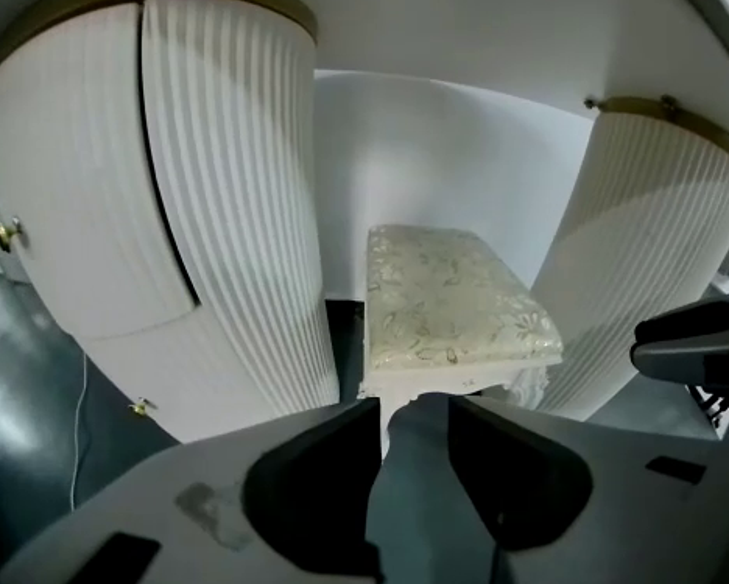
Checking the spot at [315, 393] against the spot at [561, 189], the farther from the camera turns out to be the spot at [561, 189].
In this image, the depth of the spot at [365, 198] is roughly 59.0 centimetres.
The distance from the camera to the spot at [248, 102] is 14.4 centimetres.
The distance from the spot at [365, 198] to the spot at [248, 102] is 46.6 centimetres.
Given the spot at [446, 186] and the spot at [581, 234], the farther one from the lens is the spot at [446, 186].
